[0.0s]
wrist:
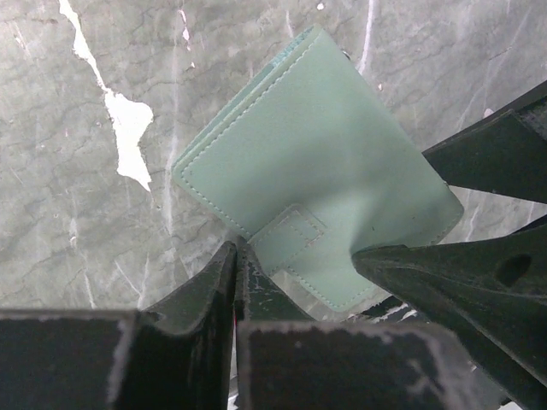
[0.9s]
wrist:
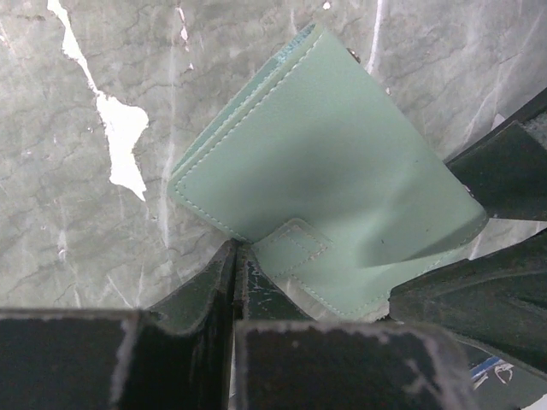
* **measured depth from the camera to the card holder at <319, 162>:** 4.8 in
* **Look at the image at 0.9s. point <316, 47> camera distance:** 4.1 in
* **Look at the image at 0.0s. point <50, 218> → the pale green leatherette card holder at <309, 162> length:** 3.9 in
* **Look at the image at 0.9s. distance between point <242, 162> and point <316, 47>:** 1.6 in
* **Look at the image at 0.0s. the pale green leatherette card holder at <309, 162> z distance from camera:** 5.5 in
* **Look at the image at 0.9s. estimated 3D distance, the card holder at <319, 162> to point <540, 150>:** 3.5 in
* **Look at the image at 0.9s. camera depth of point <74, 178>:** 4.9 in
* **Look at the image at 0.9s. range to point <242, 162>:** 4.8 in
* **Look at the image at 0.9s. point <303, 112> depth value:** 4.5 in
